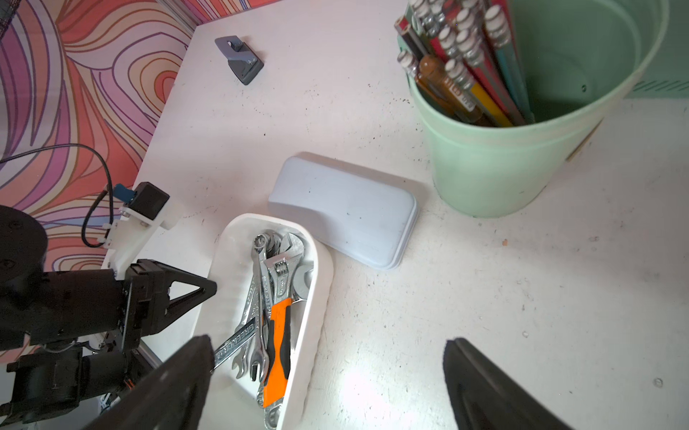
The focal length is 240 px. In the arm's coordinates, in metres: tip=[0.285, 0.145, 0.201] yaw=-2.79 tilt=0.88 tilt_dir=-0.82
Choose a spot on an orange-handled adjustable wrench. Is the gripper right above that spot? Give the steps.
Orange-handled adjustable wrench: at (277, 335)
Going straight down, the gripper lands at: (413, 321)
Offset right in the picture ~ -0.154 m
Offset up in the picture ~ -0.018 m
Picture right, in the arm's axes = (cos(yaw), sin(yaw)) = (cos(-2.79), sin(-2.79)) = (-0.939, -0.344)
Picture up, in the arm's axes = (-sin(yaw), cos(yaw)) = (0.344, -0.939)
Move = offset right * picture right + offset up * picture up = -0.154 * (-0.939, -0.344) + (-0.018) * (0.344, -0.939) = (0.138, 0.070) m
Target = tip + move = (0.285, 0.145) + (0.138, 0.070) = (0.423, 0.215) m
Distance to move = sqrt(0.138**2 + 0.070**2) = 0.155 m
Lined up (within 0.02 m)? 0.155 >= 0.02, so no
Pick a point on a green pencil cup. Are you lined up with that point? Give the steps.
Green pencil cup: at (503, 159)
Going straight down, the gripper lands at: (413, 321)
Offset right in the picture ~ 0.081 m
Offset up in the picture ~ 0.092 m
Picture right, in the arm's axes = (cos(yaw), sin(yaw)) = (cos(-2.79), sin(-2.79)) = (-0.939, -0.344)
Picture up, in the arm's axes = (-sin(yaw), cos(yaw)) = (0.344, -0.939)
Move = offset right * picture right + offset up * picture up = 0.081 * (-0.939, -0.344) + 0.092 * (0.344, -0.939) = (-0.044, -0.114) m
Target = tip + move = (0.285, 0.145) + (-0.044, -0.114) = (0.241, 0.031) m
Distance to move = sqrt((-0.044)**2 + (-0.114)**2) = 0.122 m
Lined up (within 0.02 m)? 0.122 >= 0.02, so no
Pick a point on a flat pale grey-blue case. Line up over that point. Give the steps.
Flat pale grey-blue case: at (346, 212)
Going straight down, the gripper lands at: (413, 321)
Offset right in the picture ~ -0.065 m
Offset up in the picture ~ 0.116 m
Picture right, in the arm's axes = (cos(yaw), sin(yaw)) = (cos(-2.79), sin(-2.79)) = (-0.939, -0.344)
Picture up, in the arm's axes = (-sin(yaw), cos(yaw)) = (0.344, -0.939)
Move = offset right * picture right + offset up * picture up = -0.065 * (-0.939, -0.344) + 0.116 * (0.344, -0.939) = (0.101, -0.087) m
Target = tip + move = (0.285, 0.145) + (0.101, -0.087) = (0.386, 0.058) m
Distance to move = sqrt(0.101**2 + (-0.087)**2) = 0.133 m
Lined up before the move (within 0.02 m)? 0.133 >= 0.02, so no
